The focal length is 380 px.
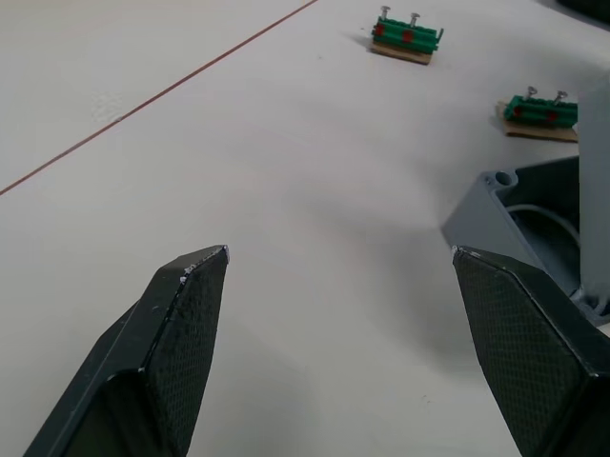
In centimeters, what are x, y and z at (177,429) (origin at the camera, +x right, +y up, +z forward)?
(-2.3, -3.6, 6.5)

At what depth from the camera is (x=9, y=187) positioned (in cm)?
17.5

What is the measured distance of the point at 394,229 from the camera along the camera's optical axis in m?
0.18

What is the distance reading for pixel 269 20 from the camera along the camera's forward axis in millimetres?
277

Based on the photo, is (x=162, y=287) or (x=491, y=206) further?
(x=491, y=206)

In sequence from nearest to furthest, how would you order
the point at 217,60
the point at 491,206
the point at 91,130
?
the point at 491,206 → the point at 91,130 → the point at 217,60

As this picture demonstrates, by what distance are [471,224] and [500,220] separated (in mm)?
18

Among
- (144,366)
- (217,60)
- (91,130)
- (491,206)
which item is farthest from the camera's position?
(217,60)

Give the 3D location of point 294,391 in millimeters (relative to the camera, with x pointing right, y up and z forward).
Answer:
(-3, -53, 121)

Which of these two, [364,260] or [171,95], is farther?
[171,95]

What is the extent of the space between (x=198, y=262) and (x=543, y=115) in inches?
9.66

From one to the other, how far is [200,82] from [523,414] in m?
0.23

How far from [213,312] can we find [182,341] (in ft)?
0.07

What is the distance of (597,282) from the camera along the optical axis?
0.380 feet

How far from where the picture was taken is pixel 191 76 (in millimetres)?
232

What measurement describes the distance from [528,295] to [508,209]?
0.437 feet

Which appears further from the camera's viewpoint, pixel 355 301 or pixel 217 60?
pixel 217 60

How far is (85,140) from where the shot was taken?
0.20 metres

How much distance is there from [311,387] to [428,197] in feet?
0.39

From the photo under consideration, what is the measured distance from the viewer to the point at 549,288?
70 millimetres

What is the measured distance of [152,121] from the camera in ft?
0.68

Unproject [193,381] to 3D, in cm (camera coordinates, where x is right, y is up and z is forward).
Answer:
(-2.2, -3.0, 7.2)

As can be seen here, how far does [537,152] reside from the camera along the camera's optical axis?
0.23m
